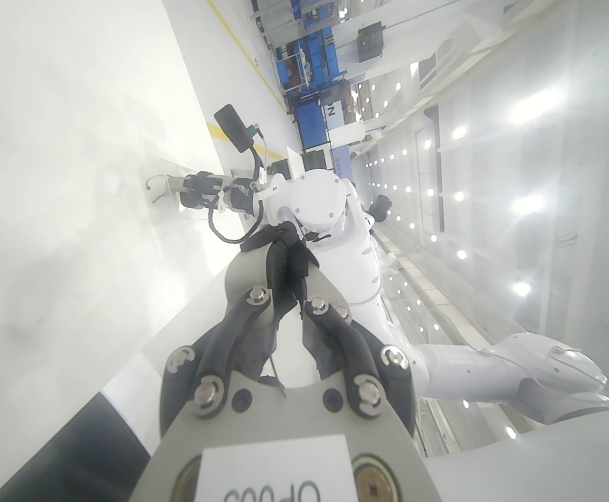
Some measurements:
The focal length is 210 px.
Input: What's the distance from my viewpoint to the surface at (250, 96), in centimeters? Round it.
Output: 296 cm
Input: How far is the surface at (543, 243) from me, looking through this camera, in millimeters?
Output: 3638 mm
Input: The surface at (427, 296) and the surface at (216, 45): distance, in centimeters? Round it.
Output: 658 cm
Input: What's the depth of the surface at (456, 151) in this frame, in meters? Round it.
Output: 4.93 m
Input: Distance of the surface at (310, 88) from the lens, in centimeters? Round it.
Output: 516 cm
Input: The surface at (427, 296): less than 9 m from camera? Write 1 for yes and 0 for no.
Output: 1
